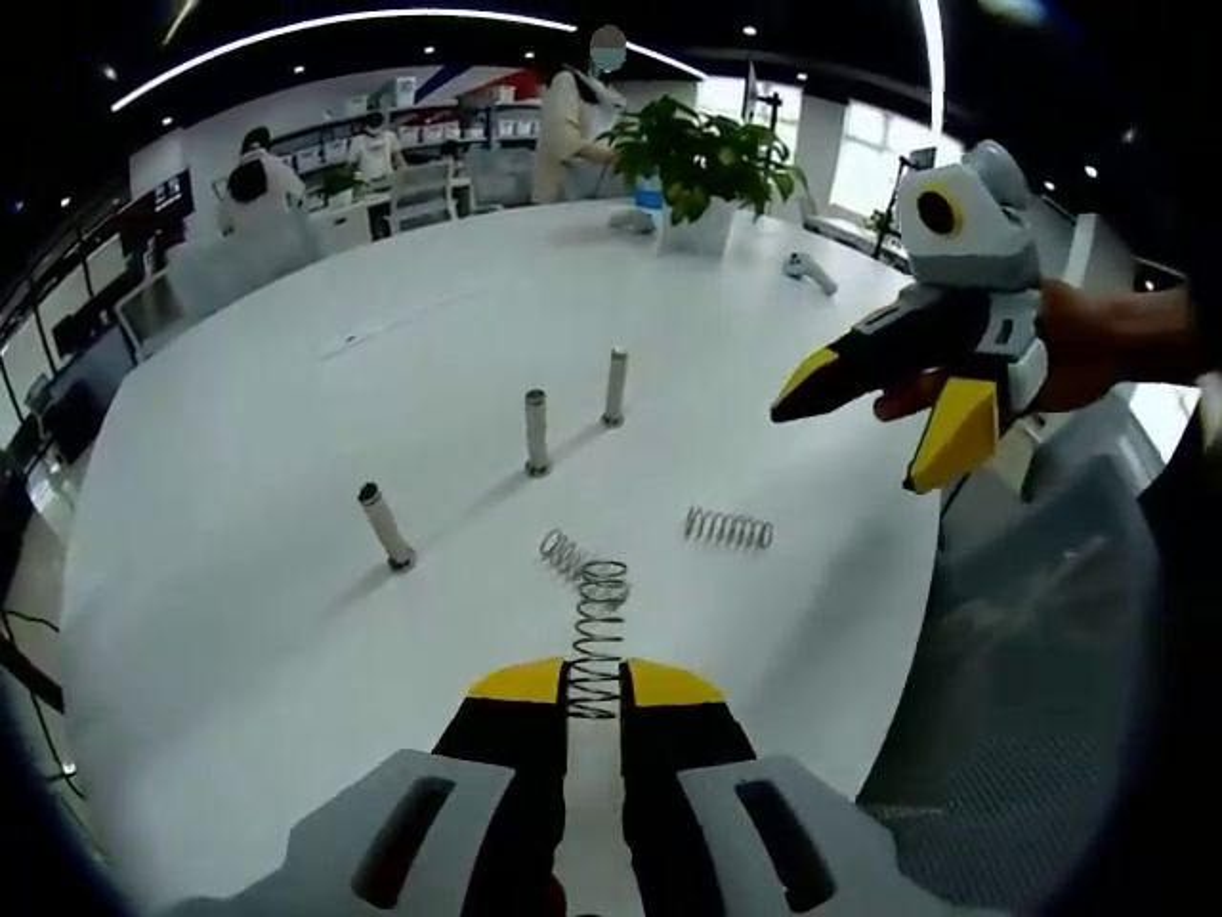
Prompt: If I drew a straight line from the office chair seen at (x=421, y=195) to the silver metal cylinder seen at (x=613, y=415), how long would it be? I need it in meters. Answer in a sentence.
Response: The segment joining the office chair seen at (x=421, y=195) and the silver metal cylinder seen at (x=613, y=415) has a length of 2.957 meters.

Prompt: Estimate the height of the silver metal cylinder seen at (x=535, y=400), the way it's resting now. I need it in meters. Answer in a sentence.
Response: The silver metal cylinder seen at (x=535, y=400) rises 0.058 meters from the work surface.

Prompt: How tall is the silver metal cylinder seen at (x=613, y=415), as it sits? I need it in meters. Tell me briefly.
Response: The silver metal cylinder seen at (x=613, y=415) stands 0.057 meters high.

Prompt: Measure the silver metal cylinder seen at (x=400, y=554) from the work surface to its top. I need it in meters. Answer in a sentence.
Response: The silver metal cylinder seen at (x=400, y=554) rises 0.059 meters from the work surface.

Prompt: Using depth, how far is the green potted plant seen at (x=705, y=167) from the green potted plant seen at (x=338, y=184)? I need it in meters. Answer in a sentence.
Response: Measured in 3D, the distance from the green potted plant seen at (x=705, y=167) to the green potted plant seen at (x=338, y=184) is 3.266 meters.

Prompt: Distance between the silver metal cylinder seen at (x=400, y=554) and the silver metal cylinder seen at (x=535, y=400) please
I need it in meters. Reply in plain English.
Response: Straight-line distance, the silver metal cylinder seen at (x=400, y=554) to the silver metal cylinder seen at (x=535, y=400): 0.111 meters.

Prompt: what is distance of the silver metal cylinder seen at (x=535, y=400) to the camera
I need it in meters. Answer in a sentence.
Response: The silver metal cylinder seen at (x=535, y=400) is at a depth of 0.216 meters.

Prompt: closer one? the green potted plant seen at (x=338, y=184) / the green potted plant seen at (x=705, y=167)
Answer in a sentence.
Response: Checking the green potted plant seen at (x=338, y=184) against the green potted plant seen at (x=705, y=167), the one with less depth is the green potted plant seen at (x=705, y=167).

